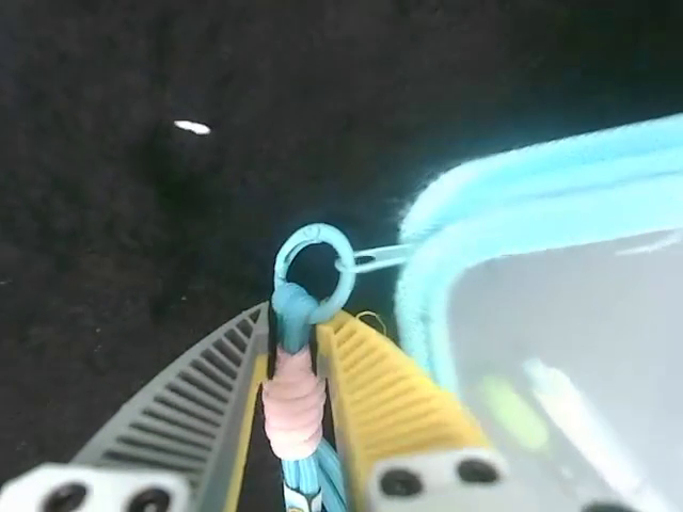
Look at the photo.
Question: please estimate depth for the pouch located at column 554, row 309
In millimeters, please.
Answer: 132 mm

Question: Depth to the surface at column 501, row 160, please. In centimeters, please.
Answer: 11.3 cm

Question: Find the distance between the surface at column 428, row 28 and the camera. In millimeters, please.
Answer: 99 mm

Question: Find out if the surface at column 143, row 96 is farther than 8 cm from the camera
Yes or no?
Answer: Yes

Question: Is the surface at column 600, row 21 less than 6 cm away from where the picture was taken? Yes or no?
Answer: No

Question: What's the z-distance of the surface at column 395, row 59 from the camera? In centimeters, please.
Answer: 10.2 cm

